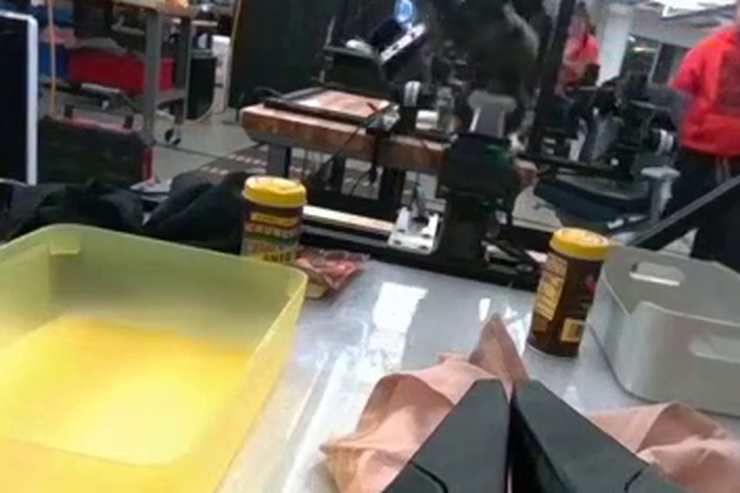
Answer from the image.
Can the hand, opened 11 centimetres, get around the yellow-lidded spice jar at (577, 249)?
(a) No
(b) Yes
b
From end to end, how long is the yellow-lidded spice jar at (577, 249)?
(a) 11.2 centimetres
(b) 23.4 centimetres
a
